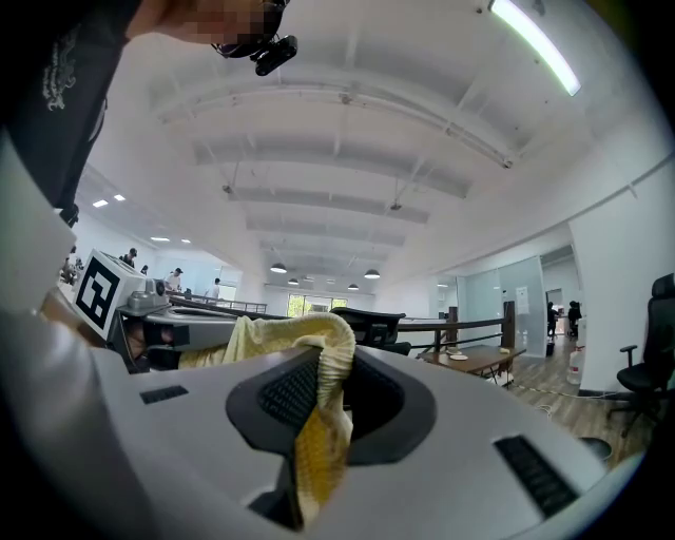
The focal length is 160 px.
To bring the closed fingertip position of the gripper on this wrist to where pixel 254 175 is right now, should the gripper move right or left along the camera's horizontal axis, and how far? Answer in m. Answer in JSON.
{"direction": "left", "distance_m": 1.833}

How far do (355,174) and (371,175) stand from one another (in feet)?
1.053

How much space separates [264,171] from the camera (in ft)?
9.623

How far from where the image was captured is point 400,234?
5145 millimetres

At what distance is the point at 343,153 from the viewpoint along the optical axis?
2483mm

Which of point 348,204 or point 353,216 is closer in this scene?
point 348,204

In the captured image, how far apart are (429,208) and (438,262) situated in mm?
1436

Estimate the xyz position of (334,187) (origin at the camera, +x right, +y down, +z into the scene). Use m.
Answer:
(-0.060, -1.816, 3.387)

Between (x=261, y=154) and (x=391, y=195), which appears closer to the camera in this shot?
(x=261, y=154)

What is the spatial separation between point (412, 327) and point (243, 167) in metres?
4.130

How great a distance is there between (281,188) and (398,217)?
307.4cm

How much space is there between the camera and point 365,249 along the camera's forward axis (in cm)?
609.1

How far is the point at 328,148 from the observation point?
2392mm

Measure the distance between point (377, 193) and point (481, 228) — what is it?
2.364 m

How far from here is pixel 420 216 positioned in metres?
4.034

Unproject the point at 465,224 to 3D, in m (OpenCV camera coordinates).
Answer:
(2.803, -0.945, 2.875)

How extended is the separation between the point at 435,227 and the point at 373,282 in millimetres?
3721

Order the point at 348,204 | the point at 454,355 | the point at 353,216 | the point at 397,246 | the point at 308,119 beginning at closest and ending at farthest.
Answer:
the point at 454,355 < the point at 308,119 < the point at 348,204 < the point at 353,216 < the point at 397,246

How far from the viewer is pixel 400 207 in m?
2.627

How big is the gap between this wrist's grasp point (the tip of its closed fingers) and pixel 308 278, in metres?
6.991

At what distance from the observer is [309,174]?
3.031 m

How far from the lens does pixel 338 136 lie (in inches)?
84.28

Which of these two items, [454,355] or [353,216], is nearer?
[454,355]

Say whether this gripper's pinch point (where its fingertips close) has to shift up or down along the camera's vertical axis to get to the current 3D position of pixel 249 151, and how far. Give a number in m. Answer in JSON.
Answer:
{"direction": "up", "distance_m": 2.251}

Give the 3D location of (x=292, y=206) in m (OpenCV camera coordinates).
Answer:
(-1.235, -1.686, 4.148)

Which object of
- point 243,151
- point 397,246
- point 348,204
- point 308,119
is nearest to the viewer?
point 308,119

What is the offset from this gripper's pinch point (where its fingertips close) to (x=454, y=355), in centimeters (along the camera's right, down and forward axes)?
(110.7, 78.6, 108.5)
